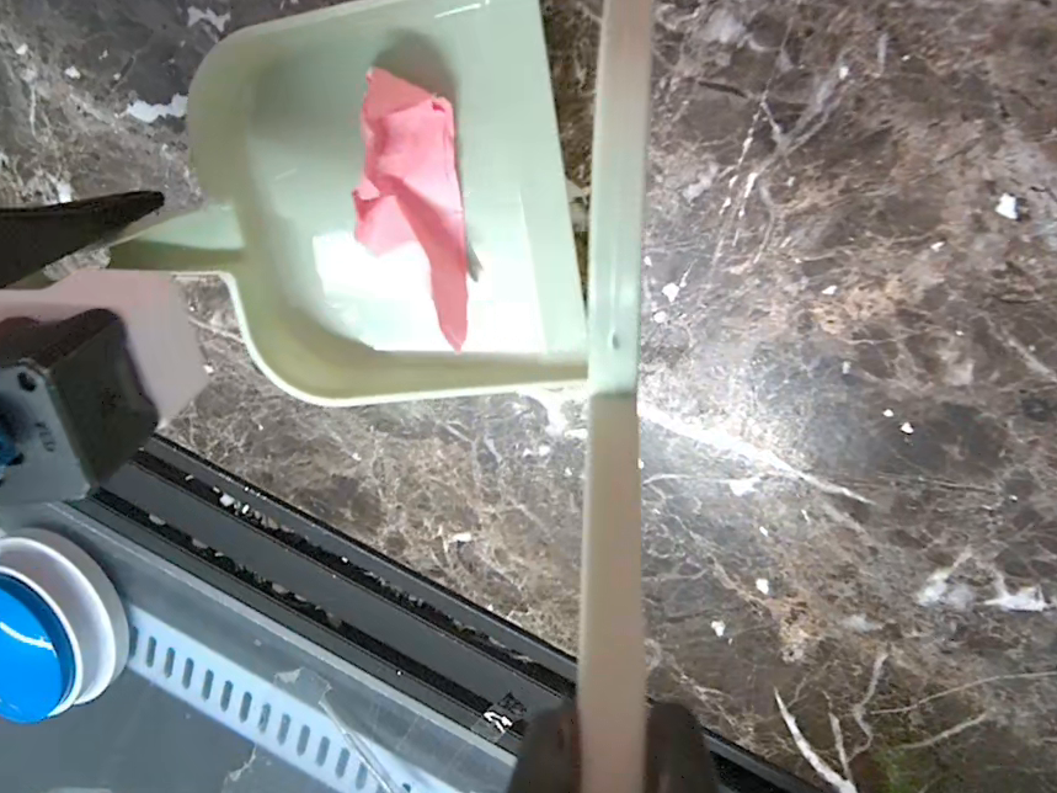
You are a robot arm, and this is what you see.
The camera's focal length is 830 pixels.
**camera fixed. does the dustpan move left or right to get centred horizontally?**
right

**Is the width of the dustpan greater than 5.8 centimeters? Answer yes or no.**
yes

